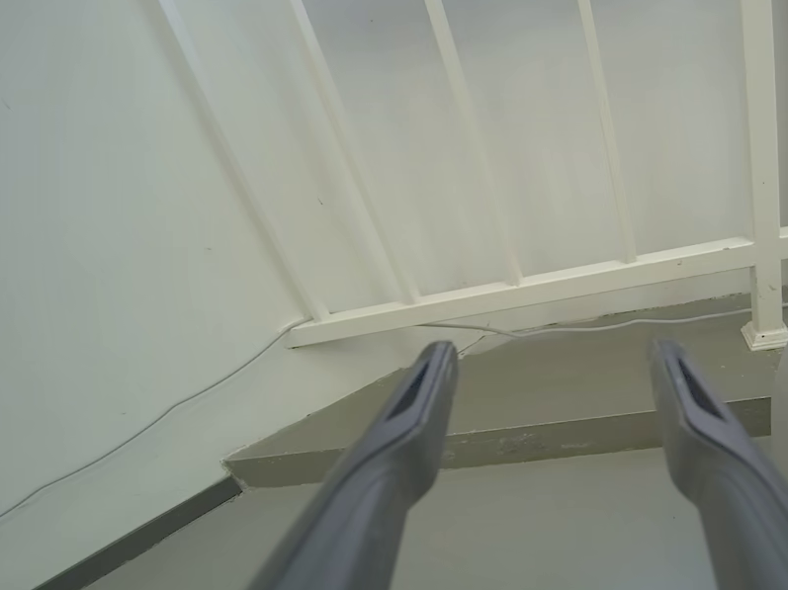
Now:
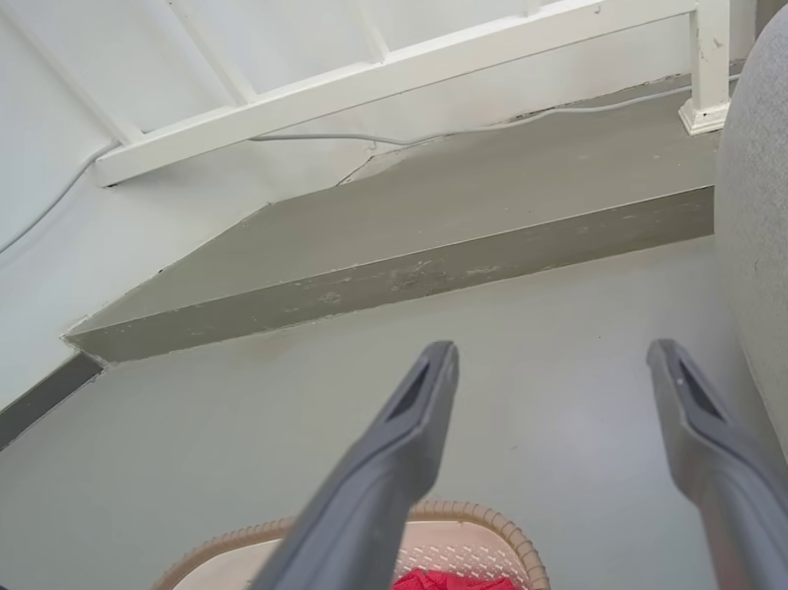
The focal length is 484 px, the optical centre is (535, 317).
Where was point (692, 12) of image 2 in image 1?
[751, 267]
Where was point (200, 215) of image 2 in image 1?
[347, 374]
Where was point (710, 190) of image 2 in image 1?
[767, 400]
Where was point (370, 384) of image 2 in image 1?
[474, 537]
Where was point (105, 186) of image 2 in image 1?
[290, 347]
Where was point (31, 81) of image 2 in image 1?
[265, 272]
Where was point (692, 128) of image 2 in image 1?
[753, 346]
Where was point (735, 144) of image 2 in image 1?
[784, 392]
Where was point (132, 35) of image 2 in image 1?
[338, 245]
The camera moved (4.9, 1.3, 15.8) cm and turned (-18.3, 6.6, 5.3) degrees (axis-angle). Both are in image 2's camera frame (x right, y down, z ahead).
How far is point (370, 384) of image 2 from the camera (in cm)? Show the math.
Match in image 1: (474, 537)
Lens distortion: small
Corrected for the turn = (474, 537) rotated by (18.3, -6.6, -5.3) degrees = (436, 378)
Disparity in x = 436 - 370 = 66 px
Pixels from centre = 436 - 535 = -99 px
Depth = (focal length * move right - pixels from centre * move ahead) / disparity = (484 * 4.9 - (-99) * 15.8) / 66 = (2371.6 - (-1564.2)) / 66 = 3935.8 / 66 = 59.6 cm
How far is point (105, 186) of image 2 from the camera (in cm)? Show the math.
Match in image 1: (290, 347)
Lens distortion: too large to triangulate
Depth by eye ≈ 67.3 cm
